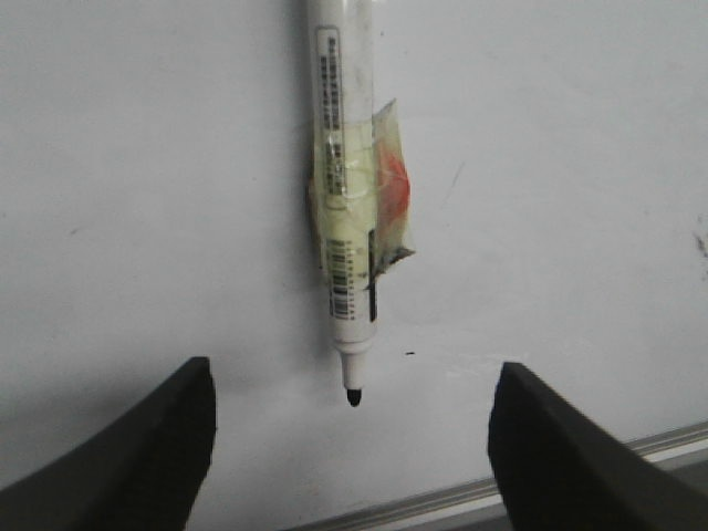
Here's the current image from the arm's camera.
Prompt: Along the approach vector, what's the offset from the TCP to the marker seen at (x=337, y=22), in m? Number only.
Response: 0.038

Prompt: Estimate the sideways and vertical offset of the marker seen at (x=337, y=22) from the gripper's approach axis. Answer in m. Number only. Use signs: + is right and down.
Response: [-0.003, -0.075]

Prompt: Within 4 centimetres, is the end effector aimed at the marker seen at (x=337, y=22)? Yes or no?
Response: no

